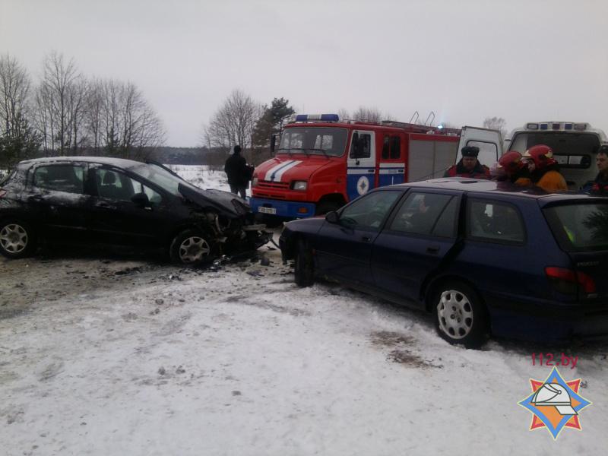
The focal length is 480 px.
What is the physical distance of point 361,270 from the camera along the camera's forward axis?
537 centimetres

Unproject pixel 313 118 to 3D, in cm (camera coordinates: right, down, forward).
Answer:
(21, -245, 1061)

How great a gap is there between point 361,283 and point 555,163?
2905 mm

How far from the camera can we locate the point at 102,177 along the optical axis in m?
7.41

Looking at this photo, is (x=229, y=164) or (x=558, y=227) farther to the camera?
(x=229, y=164)

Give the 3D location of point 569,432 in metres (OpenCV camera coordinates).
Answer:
(1.69, 1.30, 3.03)

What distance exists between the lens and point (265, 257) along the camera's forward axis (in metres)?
7.64

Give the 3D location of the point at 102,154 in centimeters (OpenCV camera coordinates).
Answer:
(-1276, -466, 3022)

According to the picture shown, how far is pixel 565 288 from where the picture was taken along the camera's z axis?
12.0 ft

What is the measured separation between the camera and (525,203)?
4.09 meters

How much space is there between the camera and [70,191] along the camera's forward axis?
24.3 feet

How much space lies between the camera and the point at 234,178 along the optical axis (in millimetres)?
13508

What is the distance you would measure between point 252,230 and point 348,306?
2.74 metres

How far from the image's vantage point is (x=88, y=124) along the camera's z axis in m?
42.0

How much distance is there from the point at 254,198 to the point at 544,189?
21.1ft

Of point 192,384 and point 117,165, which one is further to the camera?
point 117,165

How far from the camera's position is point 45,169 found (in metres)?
7.56

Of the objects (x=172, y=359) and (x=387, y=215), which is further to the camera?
(x=387, y=215)

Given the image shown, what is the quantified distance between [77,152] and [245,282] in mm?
33798

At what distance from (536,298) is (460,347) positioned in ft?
2.77

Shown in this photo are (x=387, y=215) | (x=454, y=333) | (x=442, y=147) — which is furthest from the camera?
(x=442, y=147)

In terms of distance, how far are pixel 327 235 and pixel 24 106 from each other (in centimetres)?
3787

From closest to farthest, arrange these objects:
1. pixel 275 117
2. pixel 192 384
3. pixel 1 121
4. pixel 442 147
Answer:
1. pixel 192 384
2. pixel 442 147
3. pixel 1 121
4. pixel 275 117
